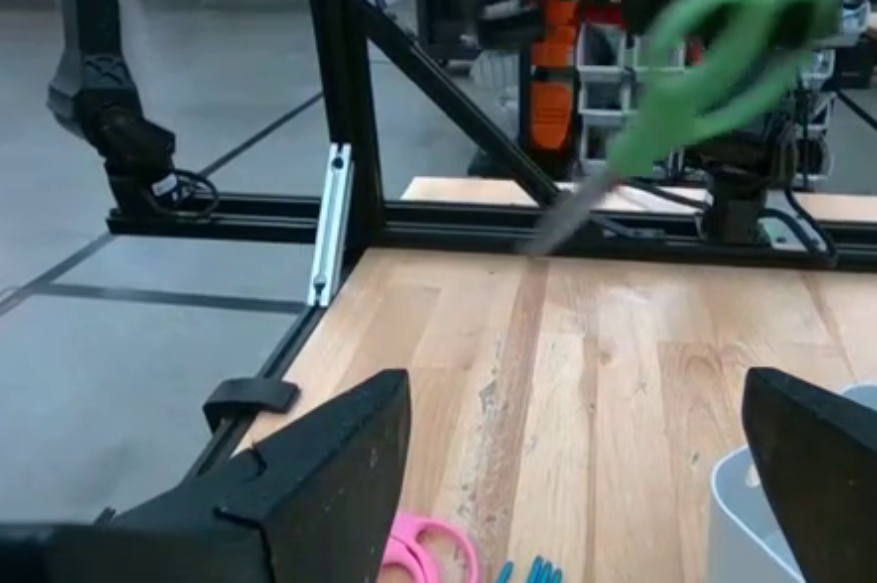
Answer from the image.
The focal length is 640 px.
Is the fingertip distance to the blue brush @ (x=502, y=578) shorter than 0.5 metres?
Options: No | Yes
Yes

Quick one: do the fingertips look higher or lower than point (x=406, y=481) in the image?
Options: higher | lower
higher

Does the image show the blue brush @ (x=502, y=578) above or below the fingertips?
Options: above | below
below

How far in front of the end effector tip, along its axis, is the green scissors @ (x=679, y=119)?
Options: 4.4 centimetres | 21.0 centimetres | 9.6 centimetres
9.6 centimetres

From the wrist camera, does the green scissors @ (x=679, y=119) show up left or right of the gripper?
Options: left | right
right

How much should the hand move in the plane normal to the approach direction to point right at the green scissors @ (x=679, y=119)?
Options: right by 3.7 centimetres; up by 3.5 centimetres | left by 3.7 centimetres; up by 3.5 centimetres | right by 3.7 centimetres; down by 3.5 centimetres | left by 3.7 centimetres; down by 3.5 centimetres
right by 3.7 centimetres; up by 3.5 centimetres

